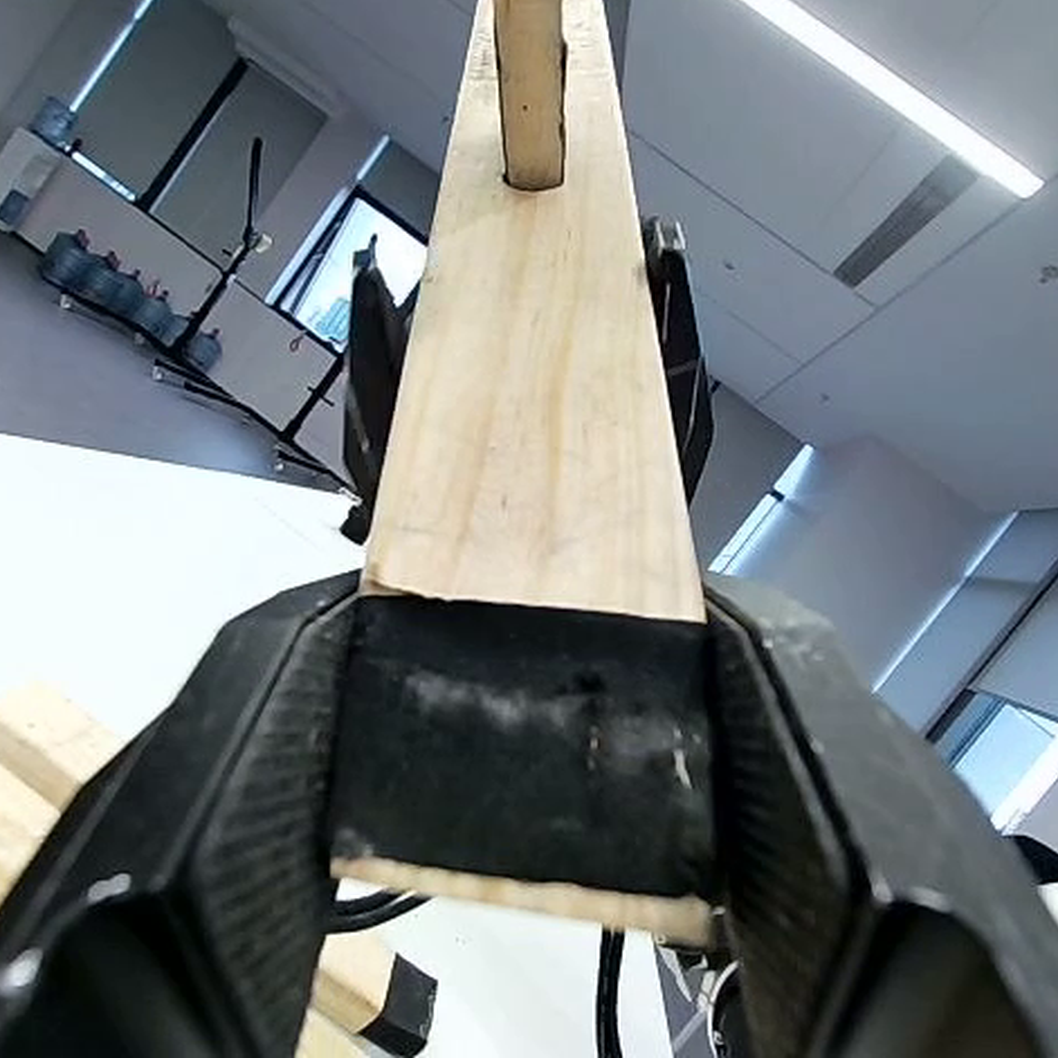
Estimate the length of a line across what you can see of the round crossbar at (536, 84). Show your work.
True span: about 1.2 cm
Endpoints: (500, 86), (563, 84)
Span in pixels = sqrt((563 - 500)^2 + (86 - 84)^2) = 63 px
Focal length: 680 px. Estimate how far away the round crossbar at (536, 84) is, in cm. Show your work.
Distance = focal length * true span / span in pixels = 680 * 1.2 / 63 = 13.0 cm
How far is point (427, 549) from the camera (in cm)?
8.5
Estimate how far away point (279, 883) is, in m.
0.06
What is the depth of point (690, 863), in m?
0.07
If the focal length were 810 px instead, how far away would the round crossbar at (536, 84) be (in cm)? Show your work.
Distance = focal length * true span / span in pixels = 810 * 1.2 / 63 = 15.4 cm
